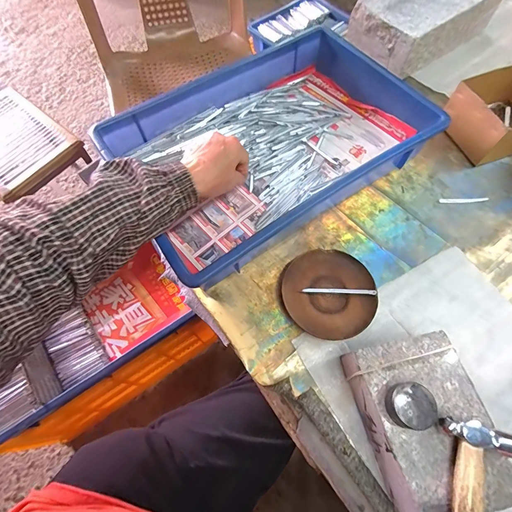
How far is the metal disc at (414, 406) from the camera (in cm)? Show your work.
Endpoints: (384, 405), (437, 405)
Real span ≈ 4.8 cm
Span in the image = 437 - 384 = 53 px
Focal length ≈ 310 px
Depth = focal length × real span / span in the image = 310 × 4.8 / 53 = 28.1 cm
